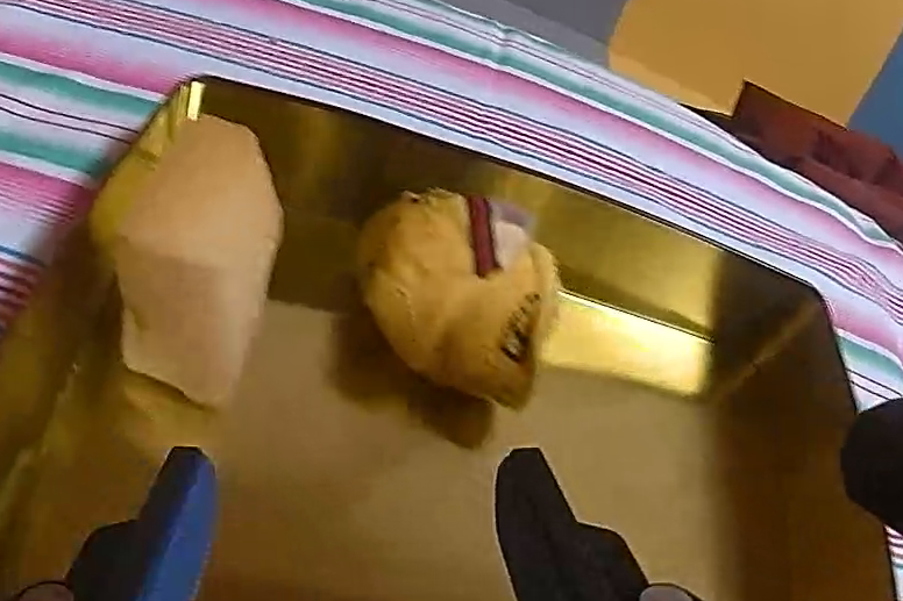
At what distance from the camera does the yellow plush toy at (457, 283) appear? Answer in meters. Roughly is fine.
The depth is 0.22 meters.
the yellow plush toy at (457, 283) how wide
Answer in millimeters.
About 68 millimeters.
